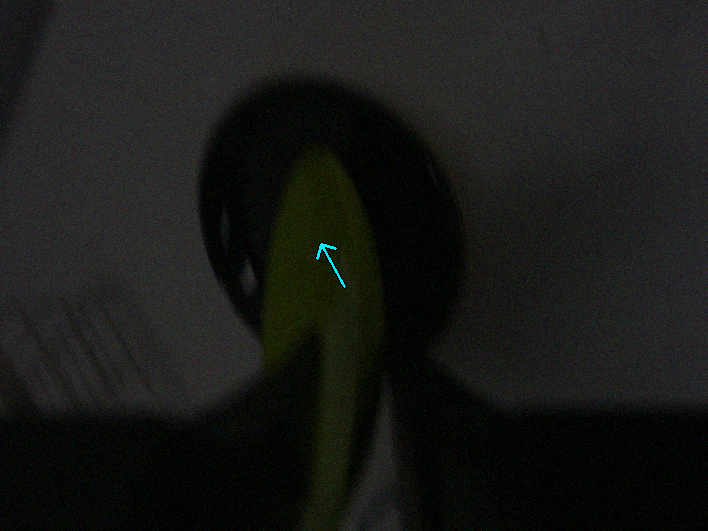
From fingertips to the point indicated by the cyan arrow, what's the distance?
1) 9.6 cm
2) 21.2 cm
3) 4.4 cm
3
